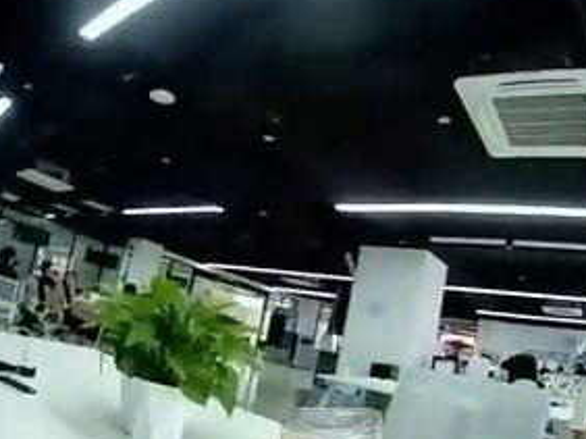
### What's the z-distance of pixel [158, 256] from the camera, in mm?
around 5535 mm

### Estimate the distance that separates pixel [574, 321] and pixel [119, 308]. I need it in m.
around 5.411 m

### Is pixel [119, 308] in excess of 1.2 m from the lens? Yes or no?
no

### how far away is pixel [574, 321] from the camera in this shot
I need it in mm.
around 4509 mm

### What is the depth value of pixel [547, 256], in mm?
around 4784 mm

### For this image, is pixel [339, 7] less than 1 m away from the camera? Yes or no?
no

